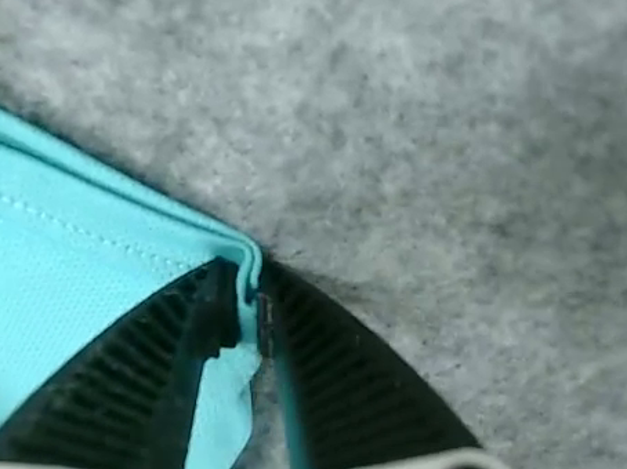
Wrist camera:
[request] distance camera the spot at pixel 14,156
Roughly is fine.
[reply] From the viewpoint of this photo, the spot at pixel 14,156 is 10 cm away.
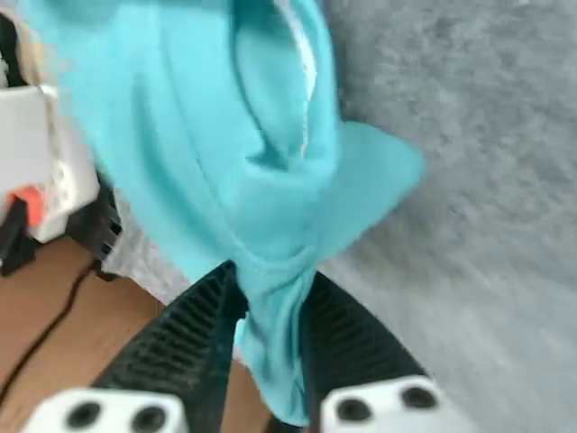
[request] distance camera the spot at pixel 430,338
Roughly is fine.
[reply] From the viewpoint of this photo, the spot at pixel 430,338 is 18 cm away.
